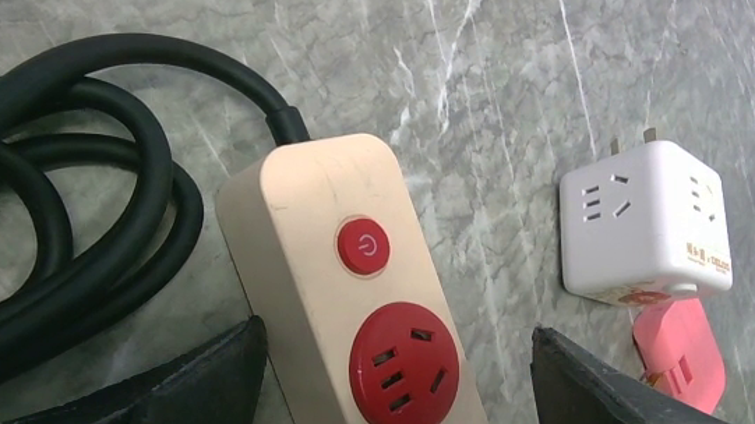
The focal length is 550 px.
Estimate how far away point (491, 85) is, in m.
0.24
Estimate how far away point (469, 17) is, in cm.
24.3
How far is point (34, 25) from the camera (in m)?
0.13
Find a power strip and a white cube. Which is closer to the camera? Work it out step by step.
Power strip: pixel (318, 222), depth ≈ 13.7 cm
White cube: pixel (641, 211), depth ≈ 22.1 cm
Depths: 13.7 < 22.1
Closer to the camera: power strip
